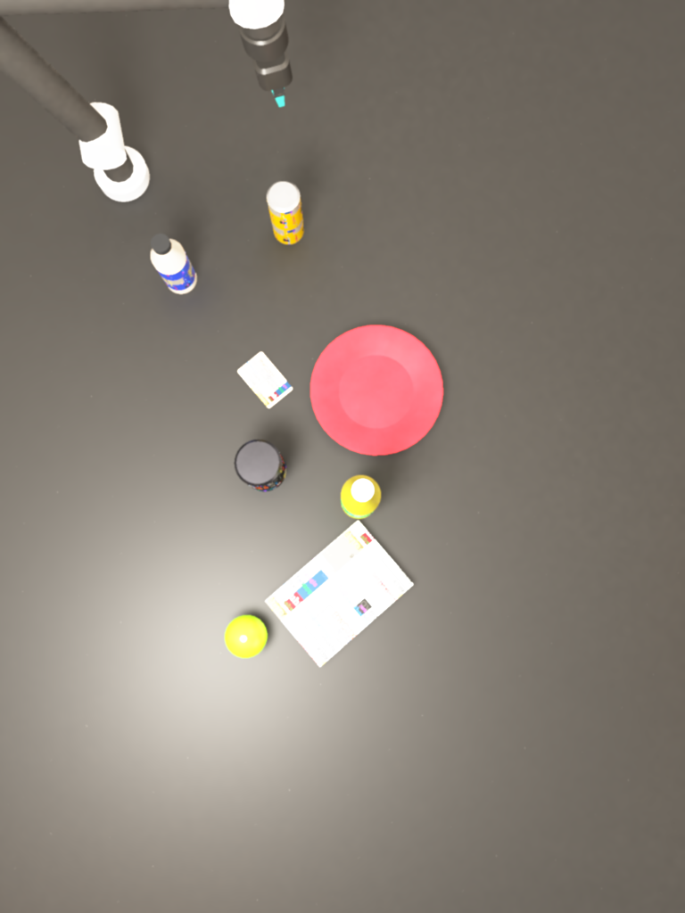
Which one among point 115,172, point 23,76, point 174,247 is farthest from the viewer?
point 115,172

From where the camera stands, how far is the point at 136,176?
50.63 inches

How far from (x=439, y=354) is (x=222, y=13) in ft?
2.46

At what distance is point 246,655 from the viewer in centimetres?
117.1

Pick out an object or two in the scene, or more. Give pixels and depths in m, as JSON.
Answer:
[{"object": "bottle", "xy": [360, 497], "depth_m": 1.021}]

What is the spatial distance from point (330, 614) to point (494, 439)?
0.41 metres

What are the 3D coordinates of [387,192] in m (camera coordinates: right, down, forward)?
(0.080, -0.471, 1.320)

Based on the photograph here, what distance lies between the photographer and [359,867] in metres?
1.18

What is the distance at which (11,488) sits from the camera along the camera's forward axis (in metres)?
1.25

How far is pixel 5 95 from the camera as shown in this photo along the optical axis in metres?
1.34

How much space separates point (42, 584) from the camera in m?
1.23

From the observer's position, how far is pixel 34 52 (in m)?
0.98

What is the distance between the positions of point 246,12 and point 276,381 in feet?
1.80

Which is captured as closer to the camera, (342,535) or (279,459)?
(279,459)

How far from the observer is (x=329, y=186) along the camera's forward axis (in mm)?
1321

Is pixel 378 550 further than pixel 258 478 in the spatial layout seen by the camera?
Yes

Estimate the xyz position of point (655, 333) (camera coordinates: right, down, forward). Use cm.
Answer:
(54.4, -21.3, 128.9)

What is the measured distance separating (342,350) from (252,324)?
0.16m
